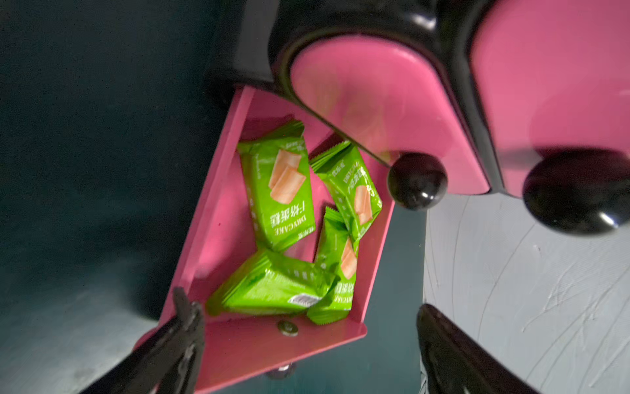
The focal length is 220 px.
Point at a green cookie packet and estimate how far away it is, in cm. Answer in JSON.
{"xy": [274, 158], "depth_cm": 13.2}
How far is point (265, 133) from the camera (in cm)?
13.9
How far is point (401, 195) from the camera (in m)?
0.12
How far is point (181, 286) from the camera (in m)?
0.10
